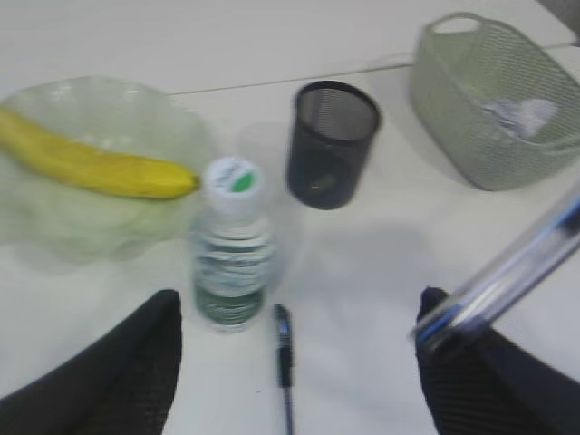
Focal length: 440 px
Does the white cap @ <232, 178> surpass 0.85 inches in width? Yes
